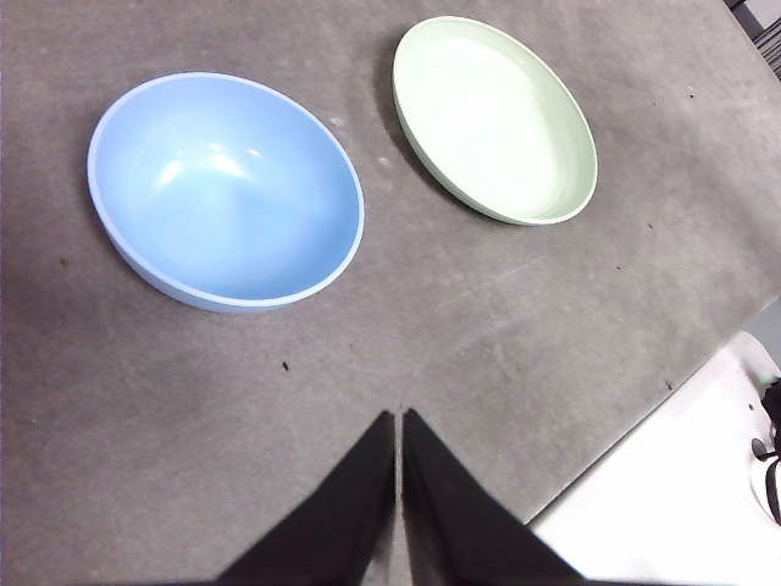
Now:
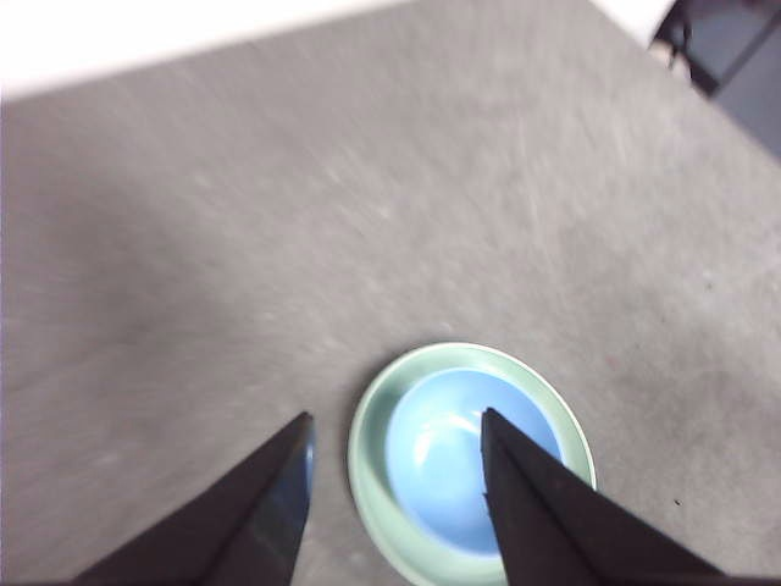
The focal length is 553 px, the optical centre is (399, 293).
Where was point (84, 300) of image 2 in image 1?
out of view
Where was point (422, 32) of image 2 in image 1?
out of view
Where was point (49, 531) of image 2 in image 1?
[88, 26]
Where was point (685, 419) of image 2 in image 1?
[664, 175]
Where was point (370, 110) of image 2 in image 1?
out of view
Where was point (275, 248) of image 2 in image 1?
out of view
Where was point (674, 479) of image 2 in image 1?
[651, 211]
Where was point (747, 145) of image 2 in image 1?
[729, 17]
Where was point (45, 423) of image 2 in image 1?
out of view
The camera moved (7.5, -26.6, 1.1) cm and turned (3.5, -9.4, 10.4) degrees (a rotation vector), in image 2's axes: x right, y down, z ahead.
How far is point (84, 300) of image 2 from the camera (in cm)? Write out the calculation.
In image 1: out of view, so can't triangulate
Estimated depth ≈ 44.7 cm
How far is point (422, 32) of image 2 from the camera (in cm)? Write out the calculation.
In image 1: out of view, so can't triangulate
Estimated depth ≈ 73.4 cm
